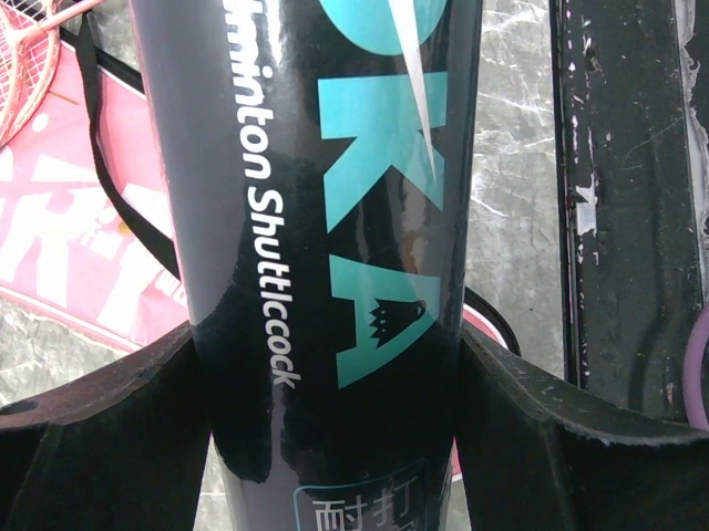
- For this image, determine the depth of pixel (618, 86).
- 29.1 cm.
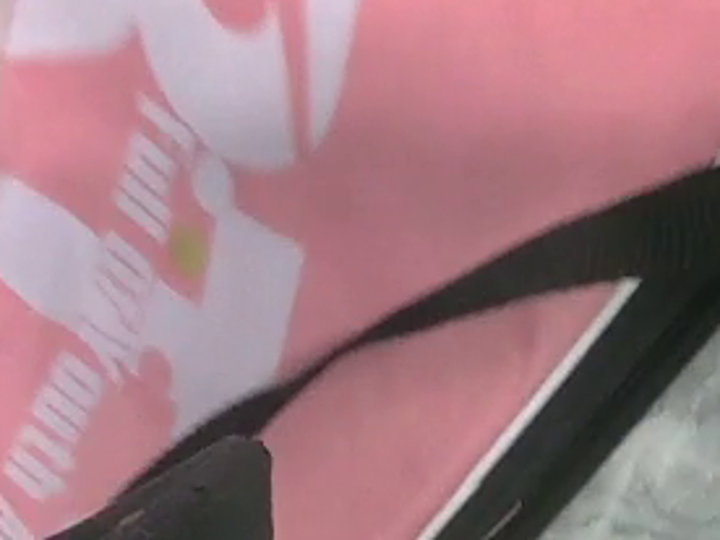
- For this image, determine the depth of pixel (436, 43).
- 21.6 cm.
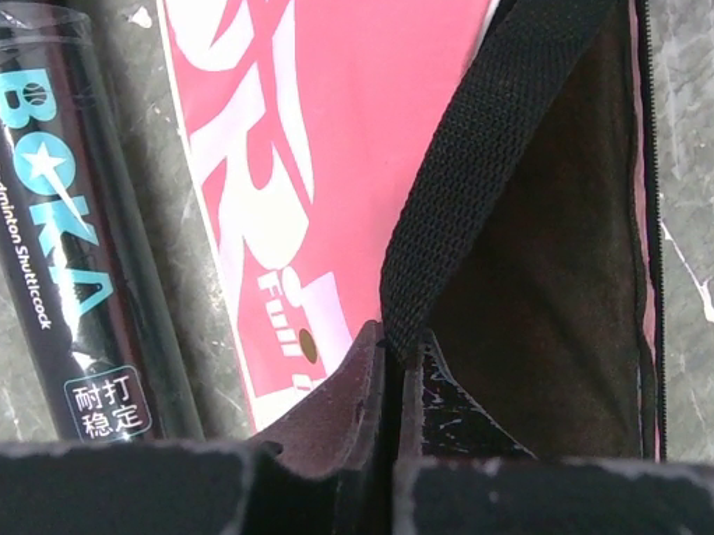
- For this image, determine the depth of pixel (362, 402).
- 9.4 cm.
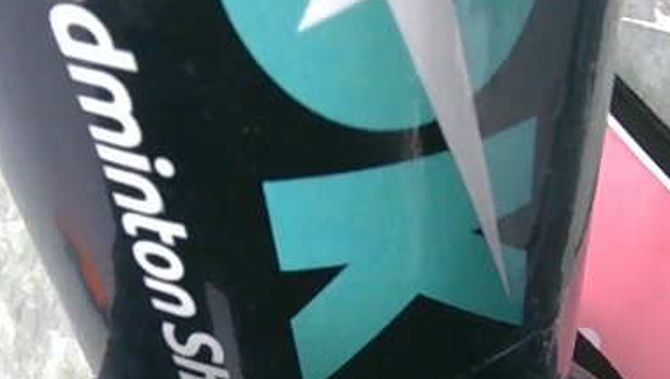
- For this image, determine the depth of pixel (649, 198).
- 25.7 cm.
